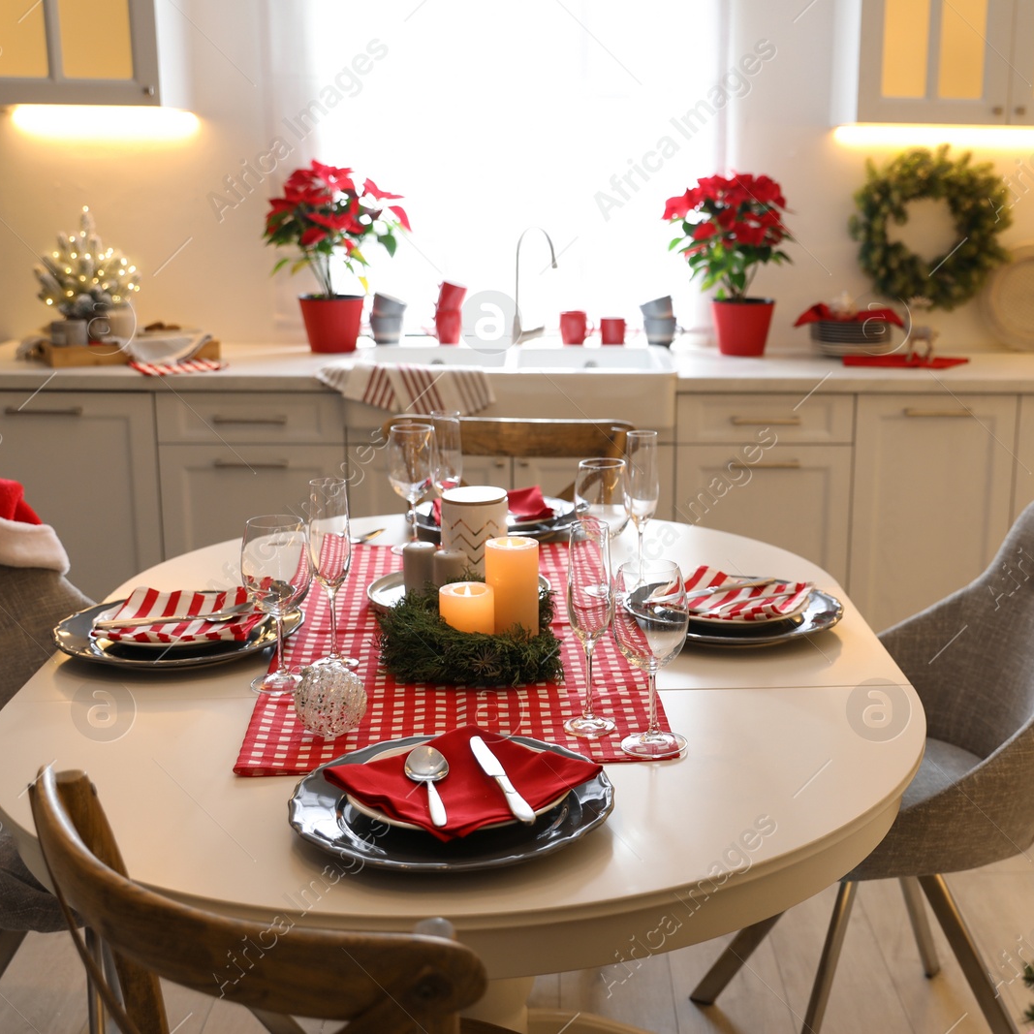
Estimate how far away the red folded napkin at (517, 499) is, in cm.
216.0
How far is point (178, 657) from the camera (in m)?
1.508
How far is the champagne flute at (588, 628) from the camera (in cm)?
136.8
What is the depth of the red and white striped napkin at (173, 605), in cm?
160.0
